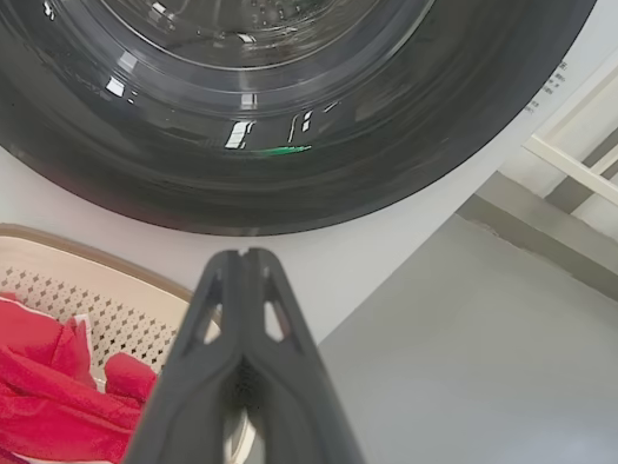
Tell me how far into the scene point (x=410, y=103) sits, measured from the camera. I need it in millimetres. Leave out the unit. 447
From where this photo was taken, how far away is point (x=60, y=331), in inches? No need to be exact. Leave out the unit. 20
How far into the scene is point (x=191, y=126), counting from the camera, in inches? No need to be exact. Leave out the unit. 18
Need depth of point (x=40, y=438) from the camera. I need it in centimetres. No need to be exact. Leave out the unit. 42
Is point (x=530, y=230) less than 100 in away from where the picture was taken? Yes
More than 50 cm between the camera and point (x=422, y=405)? Yes
